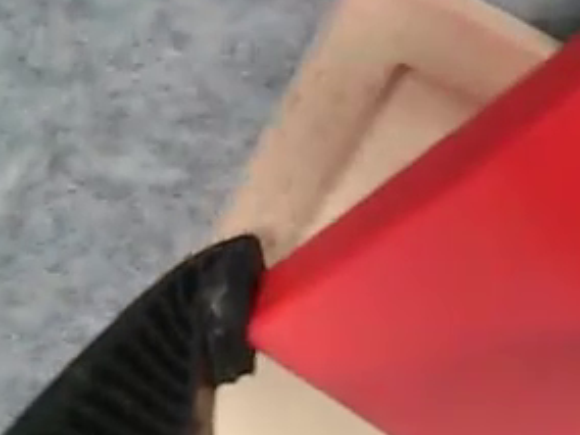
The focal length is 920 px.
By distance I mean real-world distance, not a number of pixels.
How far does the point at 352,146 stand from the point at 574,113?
0.046m

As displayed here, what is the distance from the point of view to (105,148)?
144mm

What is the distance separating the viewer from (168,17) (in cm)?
13.2

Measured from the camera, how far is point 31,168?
14.6 centimetres

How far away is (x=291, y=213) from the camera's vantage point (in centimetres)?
14.3

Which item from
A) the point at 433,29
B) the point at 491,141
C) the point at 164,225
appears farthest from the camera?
the point at 164,225

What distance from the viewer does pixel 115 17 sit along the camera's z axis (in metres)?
0.131

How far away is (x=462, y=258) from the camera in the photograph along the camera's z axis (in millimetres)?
108

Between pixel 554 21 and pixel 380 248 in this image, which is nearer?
pixel 380 248

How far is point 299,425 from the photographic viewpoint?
179 millimetres

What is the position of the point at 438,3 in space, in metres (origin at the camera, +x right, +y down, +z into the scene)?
(0.020, -0.029, 0.122)

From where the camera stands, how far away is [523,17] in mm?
134

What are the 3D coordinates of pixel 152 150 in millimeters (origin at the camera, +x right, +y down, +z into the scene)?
(-21, -10, 144)

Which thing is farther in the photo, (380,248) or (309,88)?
(309,88)

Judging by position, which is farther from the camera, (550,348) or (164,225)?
(164,225)

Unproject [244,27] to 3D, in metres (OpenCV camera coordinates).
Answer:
(-0.007, -0.027, 0.132)

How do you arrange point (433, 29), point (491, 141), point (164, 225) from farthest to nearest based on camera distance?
point (164, 225) > point (433, 29) > point (491, 141)

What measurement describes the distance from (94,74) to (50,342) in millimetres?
52

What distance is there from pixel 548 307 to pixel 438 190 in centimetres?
2.2

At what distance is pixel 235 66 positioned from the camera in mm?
136

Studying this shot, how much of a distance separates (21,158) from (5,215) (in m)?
0.011

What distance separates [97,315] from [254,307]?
0.171 feet

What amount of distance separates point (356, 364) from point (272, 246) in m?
0.033
